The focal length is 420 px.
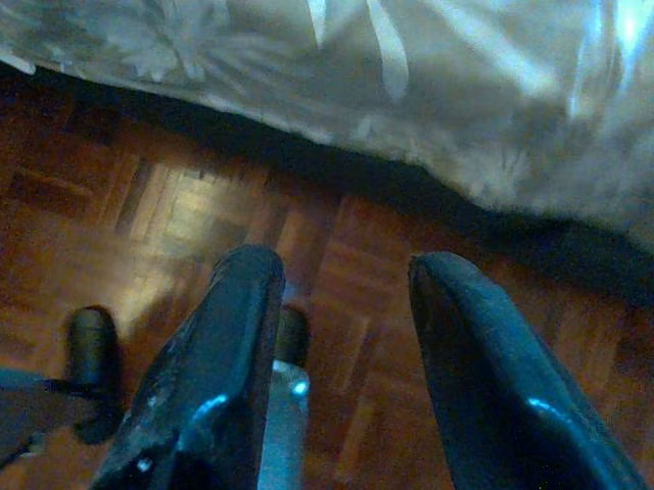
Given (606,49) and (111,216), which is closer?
(606,49)

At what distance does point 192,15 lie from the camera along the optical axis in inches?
11.69

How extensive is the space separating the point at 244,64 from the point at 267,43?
0.153 feet

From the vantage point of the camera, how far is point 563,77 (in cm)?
26.6

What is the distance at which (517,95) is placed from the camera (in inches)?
11.13

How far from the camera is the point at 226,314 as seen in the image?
0.067 m

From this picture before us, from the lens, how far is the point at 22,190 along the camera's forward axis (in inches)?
26.12

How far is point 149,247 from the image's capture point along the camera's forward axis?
667 millimetres

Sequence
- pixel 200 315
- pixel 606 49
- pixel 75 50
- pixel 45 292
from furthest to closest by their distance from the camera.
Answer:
pixel 45 292 → pixel 75 50 → pixel 606 49 → pixel 200 315

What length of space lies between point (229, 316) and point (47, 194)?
742mm

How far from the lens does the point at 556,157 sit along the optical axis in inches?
13.67

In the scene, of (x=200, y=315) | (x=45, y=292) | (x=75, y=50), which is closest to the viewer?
(x=200, y=315)

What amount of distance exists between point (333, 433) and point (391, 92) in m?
0.576

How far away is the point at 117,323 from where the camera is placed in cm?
66.0

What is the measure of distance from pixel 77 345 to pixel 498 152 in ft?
2.082

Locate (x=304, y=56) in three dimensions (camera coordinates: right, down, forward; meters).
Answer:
(-0.012, -0.139, 0.306)

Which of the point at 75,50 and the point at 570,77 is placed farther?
the point at 75,50

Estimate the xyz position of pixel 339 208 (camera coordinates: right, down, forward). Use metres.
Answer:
(0.032, -0.055, 0.688)

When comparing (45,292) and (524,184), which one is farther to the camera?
(45,292)

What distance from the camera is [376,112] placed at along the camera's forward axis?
1.186 ft

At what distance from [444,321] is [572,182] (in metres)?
0.376

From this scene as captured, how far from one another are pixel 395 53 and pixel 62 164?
612 mm

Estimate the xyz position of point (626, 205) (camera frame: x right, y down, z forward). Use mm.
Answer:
(306, -36, 400)
